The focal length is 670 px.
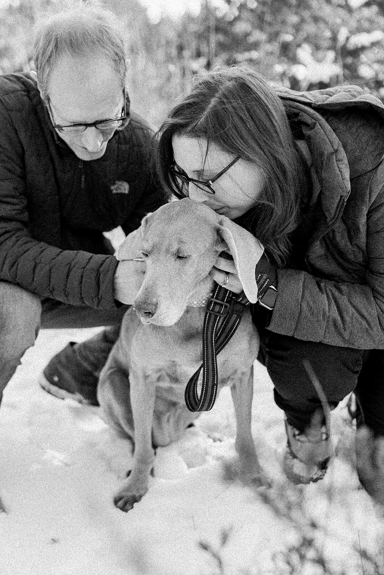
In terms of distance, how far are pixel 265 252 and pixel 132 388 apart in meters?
0.76

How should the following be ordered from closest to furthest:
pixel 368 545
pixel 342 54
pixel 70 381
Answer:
1. pixel 368 545
2. pixel 70 381
3. pixel 342 54

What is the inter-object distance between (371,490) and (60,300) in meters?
1.37

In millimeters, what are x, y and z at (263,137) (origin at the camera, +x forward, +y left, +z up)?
(2170, -231, 488)

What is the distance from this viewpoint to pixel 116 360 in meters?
2.96

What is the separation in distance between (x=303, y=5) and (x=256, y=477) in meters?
3.12

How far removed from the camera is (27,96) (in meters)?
2.76

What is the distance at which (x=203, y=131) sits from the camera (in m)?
2.18

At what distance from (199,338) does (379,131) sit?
972 mm

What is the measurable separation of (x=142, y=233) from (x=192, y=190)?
0.75 ft

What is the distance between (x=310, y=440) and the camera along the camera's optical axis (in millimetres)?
2631

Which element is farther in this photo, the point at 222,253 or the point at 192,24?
the point at 192,24

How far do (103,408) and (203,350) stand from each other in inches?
31.3

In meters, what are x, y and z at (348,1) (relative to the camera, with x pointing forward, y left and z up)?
(4.11, -0.97, 1.77)

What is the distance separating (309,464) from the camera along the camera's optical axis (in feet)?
7.72

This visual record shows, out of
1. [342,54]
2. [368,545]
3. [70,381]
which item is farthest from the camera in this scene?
[342,54]

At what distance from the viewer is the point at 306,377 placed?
255cm

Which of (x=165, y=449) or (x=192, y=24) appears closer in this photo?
(x=165, y=449)

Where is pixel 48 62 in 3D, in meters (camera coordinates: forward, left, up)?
(2.43, 0.53, 0.84)

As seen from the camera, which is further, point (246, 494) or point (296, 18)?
point (296, 18)

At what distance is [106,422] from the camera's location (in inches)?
119

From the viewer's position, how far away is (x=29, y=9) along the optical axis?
6.00 meters

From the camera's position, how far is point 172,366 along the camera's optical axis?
2565 mm
